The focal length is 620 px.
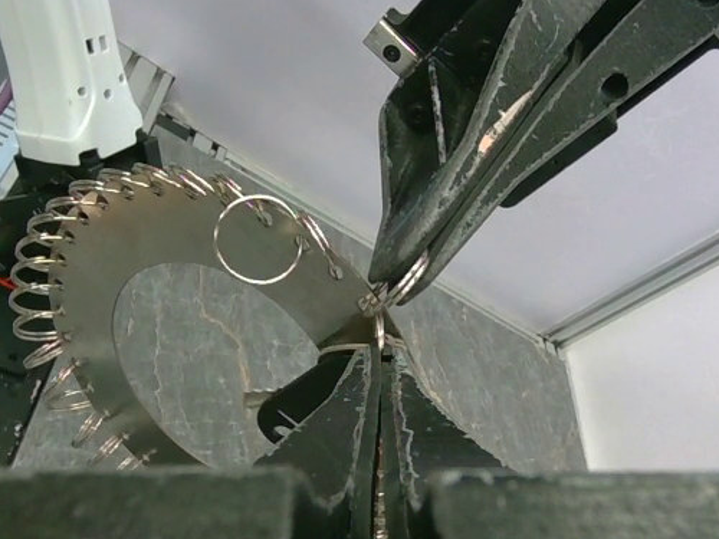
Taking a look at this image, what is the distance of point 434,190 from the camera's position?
15.6cm

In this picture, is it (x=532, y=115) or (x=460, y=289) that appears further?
(x=460, y=289)

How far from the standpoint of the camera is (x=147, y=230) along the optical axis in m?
0.180

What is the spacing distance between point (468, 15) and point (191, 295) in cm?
45.2

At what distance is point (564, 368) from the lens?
970 millimetres

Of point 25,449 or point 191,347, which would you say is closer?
point 25,449

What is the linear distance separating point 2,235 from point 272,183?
15.00 inches

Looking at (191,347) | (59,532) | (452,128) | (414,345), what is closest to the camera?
(59,532)

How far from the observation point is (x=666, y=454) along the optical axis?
0.794m

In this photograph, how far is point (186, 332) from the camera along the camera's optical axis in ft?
1.832

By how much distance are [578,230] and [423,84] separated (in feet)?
2.415

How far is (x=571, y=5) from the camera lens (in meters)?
0.157

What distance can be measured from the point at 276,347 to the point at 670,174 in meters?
0.555

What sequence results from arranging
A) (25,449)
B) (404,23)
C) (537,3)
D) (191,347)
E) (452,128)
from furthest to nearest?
(191,347) → (25,449) → (404,23) → (452,128) → (537,3)

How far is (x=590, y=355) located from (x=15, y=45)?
88.6cm

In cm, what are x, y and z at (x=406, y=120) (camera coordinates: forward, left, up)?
(19.9, -1.5, 4.8)

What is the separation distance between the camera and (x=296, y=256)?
168mm

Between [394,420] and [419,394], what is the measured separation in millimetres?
14

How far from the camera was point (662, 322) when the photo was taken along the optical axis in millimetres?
907

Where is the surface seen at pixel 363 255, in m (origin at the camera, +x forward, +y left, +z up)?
(0.792, -0.006, 0.018)

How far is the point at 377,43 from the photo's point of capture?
0.209 metres

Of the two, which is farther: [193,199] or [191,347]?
[191,347]

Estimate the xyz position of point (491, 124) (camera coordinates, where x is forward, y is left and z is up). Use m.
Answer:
(0.157, -0.034, 0.037)
